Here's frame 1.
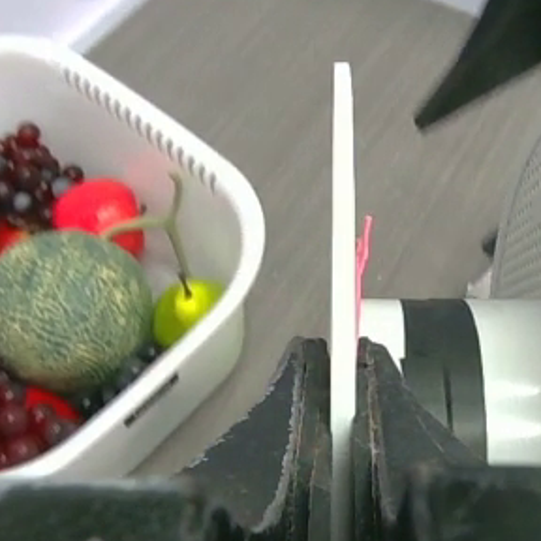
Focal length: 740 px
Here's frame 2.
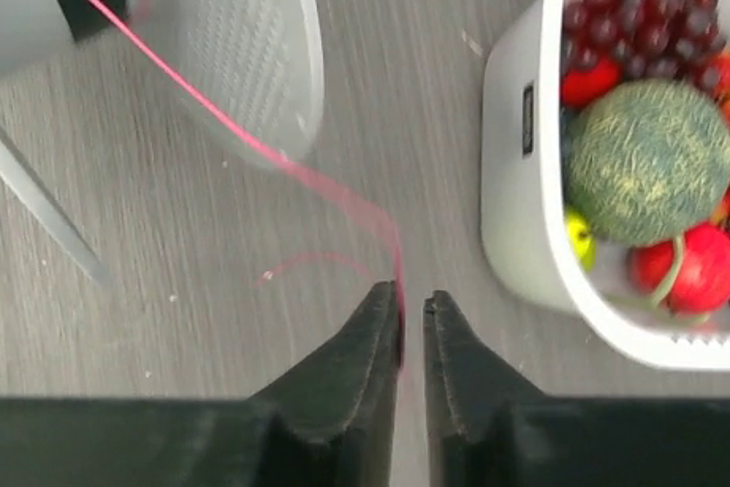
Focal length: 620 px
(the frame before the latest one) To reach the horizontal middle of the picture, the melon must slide right.
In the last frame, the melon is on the right.
